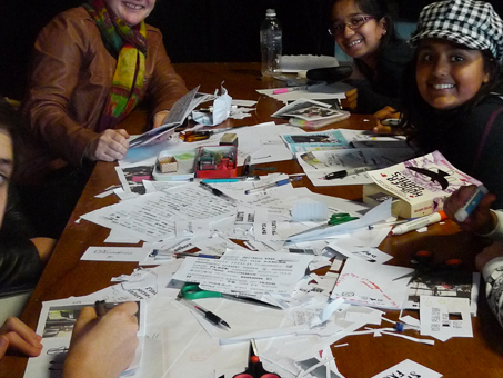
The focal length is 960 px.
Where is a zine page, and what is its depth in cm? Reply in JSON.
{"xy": [371, 285], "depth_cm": 144.3}
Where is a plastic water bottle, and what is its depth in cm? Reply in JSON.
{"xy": [271, 43], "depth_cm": 286.7}
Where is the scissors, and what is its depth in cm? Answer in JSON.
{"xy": [207, 294], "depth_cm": 141.9}
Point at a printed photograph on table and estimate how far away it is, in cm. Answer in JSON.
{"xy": [444, 287], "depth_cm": 143.6}
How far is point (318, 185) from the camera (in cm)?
182.2
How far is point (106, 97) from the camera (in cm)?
229.5
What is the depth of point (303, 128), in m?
2.204
